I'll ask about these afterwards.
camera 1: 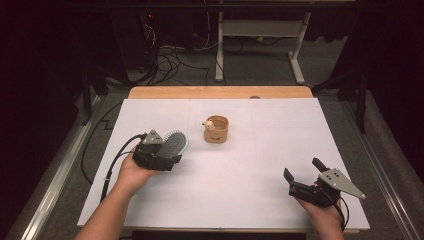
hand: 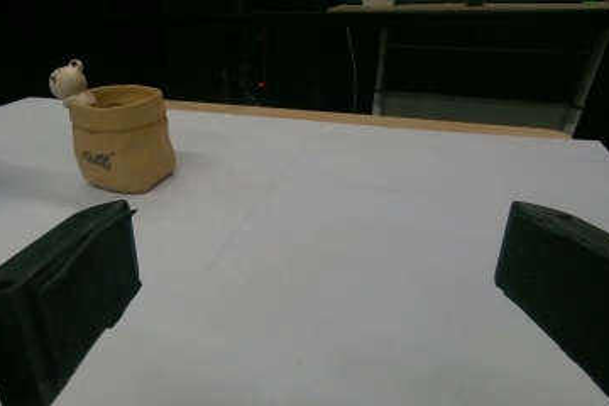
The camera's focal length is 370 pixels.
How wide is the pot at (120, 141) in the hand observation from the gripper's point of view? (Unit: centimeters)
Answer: 7.8 centimeters.
